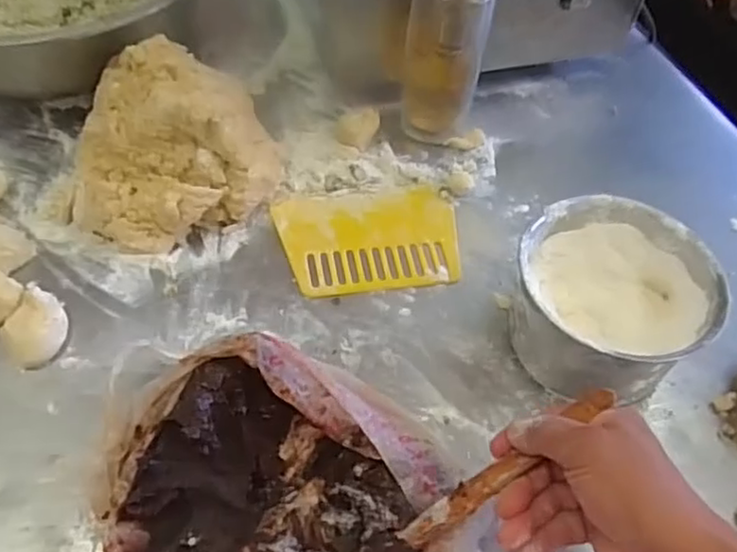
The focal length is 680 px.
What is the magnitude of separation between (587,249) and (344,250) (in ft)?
0.695

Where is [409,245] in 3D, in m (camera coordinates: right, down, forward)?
(0.038, -0.028, 0.627)

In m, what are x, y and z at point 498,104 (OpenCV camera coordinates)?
(0.150, -0.199, 0.784)

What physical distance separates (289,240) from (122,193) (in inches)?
5.85

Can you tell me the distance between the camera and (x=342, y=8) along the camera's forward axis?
2.310 feet

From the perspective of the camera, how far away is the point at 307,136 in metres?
0.715

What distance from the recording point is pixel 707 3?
234.7cm

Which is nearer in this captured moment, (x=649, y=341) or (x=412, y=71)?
(x=649, y=341)

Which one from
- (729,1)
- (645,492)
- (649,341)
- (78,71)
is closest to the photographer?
(645,492)

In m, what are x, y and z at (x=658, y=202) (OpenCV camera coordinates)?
(0.318, -0.081, 0.741)

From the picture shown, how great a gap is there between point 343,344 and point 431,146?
273mm

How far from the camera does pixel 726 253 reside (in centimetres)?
67.4

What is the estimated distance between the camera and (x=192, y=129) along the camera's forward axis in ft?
1.884

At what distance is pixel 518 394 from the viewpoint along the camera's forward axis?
54.5 centimetres

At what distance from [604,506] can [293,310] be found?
0.298m

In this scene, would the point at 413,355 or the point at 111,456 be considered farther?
the point at 413,355

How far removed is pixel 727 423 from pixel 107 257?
0.534 meters

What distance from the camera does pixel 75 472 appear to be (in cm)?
48.1

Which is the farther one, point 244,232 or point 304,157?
point 304,157

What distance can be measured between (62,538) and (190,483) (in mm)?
97

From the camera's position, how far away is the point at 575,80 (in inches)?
31.20

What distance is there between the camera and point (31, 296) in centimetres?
53.4

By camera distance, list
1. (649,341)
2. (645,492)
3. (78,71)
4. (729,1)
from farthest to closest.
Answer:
(729,1) → (78,71) → (649,341) → (645,492)
